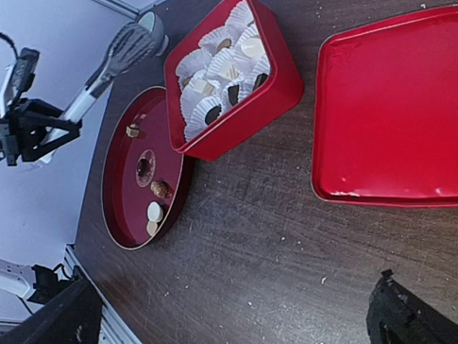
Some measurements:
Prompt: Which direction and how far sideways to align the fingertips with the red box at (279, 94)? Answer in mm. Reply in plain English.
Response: The lateral offset of the red box at (279, 94) from the gripper fingertips is 53 millimeters to the right.

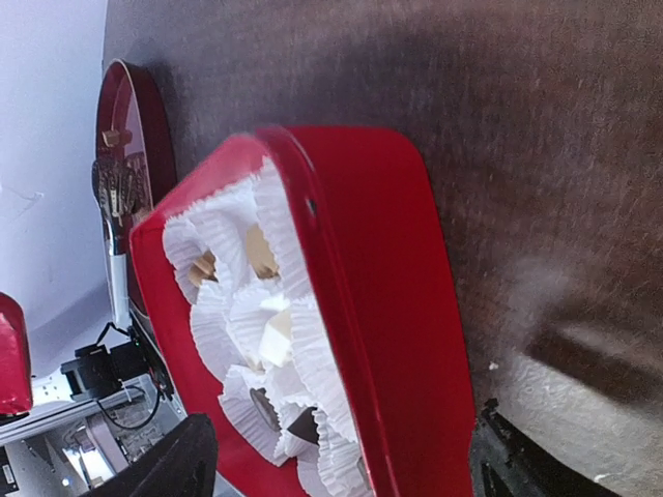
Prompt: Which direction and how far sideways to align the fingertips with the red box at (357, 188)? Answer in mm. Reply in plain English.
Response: The lateral offset of the red box at (357, 188) from the gripper fingertips is 4 millimeters to the right.

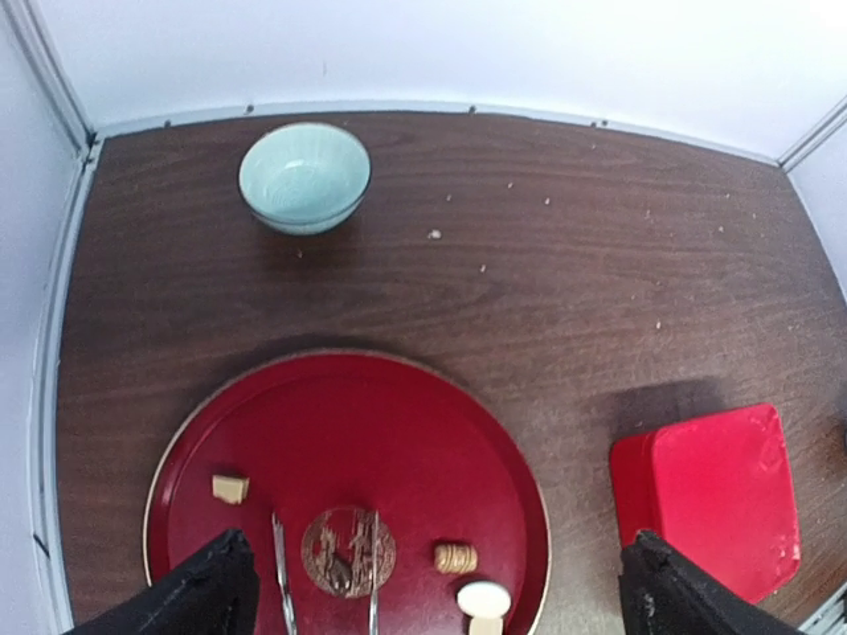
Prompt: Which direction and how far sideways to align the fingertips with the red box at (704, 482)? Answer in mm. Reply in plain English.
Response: The lateral offset of the red box at (704, 482) from the gripper fingertips is 221 millimeters to the right.

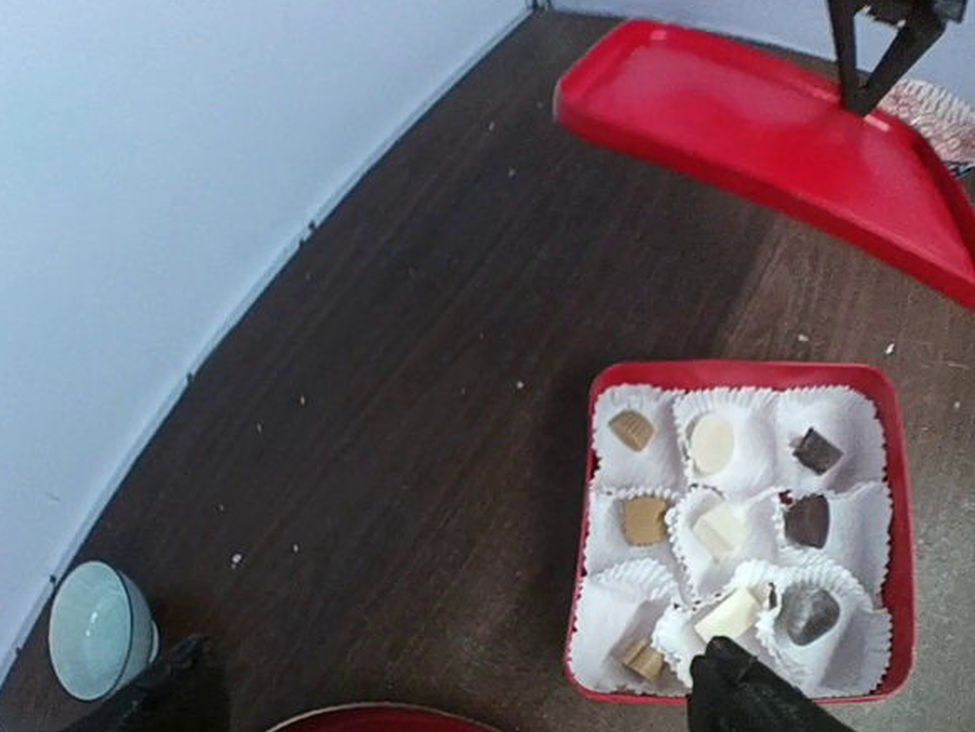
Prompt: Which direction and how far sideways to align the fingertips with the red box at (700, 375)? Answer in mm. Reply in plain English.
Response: The lateral offset of the red box at (700, 375) from the gripper fingertips is 144 millimeters to the right.

